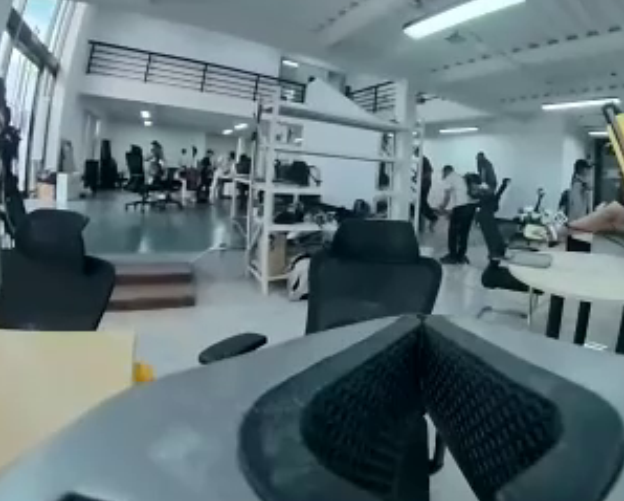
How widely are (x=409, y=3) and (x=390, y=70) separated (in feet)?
5.915

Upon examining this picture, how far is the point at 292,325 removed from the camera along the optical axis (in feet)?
9.458

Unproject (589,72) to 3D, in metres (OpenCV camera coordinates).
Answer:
(3.603, -2.255, 2.711)

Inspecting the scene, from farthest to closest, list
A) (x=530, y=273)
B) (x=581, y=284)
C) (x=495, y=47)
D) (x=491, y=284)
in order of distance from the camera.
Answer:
1. (x=495, y=47)
2. (x=491, y=284)
3. (x=530, y=273)
4. (x=581, y=284)

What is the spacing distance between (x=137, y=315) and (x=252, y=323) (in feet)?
3.248

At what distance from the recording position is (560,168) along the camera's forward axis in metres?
3.558

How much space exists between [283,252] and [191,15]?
107.22 inches

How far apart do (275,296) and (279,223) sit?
772mm

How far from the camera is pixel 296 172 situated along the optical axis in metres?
6.923

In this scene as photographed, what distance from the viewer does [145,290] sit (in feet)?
10.074

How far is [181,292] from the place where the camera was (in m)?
3.110

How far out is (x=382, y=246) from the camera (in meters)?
1.306

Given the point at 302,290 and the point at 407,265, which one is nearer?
the point at 407,265

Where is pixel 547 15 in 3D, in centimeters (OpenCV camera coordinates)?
(216.4, -221.6, 193.8)

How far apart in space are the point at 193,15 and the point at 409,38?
2.514 metres

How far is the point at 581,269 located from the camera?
143.4 centimetres

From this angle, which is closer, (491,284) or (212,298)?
(491,284)

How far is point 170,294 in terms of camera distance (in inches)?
120.90

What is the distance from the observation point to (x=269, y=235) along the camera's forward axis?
3.427 metres

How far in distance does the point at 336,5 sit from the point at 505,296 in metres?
3.650

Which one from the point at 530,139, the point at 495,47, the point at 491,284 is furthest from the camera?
the point at 530,139

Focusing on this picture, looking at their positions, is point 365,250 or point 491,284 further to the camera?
point 491,284

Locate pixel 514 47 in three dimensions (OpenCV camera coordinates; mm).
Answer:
(2331, -2403, 2771)
